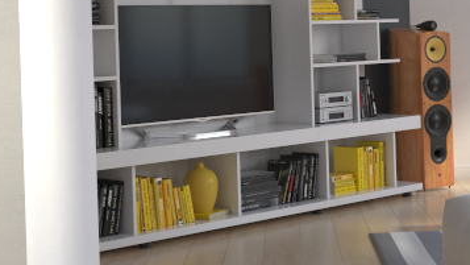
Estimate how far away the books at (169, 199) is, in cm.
599.7
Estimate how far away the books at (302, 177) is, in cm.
675.6
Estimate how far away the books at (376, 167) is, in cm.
724.6
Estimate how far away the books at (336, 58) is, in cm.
715.1
